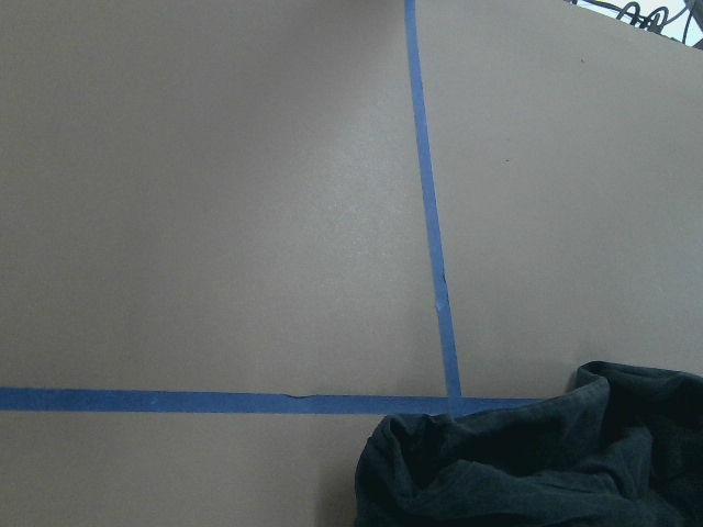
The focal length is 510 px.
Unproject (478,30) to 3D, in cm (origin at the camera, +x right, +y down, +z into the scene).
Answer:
(11.0, -20.6, 44.4)

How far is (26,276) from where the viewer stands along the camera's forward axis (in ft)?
0.805

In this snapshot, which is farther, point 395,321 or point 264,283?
point 395,321

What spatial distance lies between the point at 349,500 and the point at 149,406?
11.0 centimetres

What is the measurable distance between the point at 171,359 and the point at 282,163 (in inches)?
5.43

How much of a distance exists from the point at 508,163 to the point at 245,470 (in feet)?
0.948

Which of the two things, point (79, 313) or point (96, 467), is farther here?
point (79, 313)

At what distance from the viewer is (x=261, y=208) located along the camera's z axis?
0.304m

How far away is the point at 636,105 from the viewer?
489 millimetres

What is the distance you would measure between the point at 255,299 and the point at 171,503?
0.107m

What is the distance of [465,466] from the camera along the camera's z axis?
243 mm

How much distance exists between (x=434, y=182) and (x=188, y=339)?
0.650ft

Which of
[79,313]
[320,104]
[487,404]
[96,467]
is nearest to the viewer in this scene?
[96,467]

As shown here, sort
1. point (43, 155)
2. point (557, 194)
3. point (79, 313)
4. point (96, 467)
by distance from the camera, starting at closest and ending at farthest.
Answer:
1. point (96, 467)
2. point (79, 313)
3. point (43, 155)
4. point (557, 194)

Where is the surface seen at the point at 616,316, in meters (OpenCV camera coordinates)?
(0.195, 0.037, 0.376)

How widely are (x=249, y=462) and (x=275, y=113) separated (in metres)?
0.213

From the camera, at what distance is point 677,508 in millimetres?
306

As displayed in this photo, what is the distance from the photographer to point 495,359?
1.062 ft

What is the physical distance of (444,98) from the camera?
39.6 cm

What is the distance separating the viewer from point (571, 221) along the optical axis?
15.60 inches

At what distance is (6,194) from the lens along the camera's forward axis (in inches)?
10.08

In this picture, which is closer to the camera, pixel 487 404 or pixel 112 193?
pixel 112 193

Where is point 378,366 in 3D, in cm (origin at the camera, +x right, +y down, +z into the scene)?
(1.5, 5.7, 29.3)
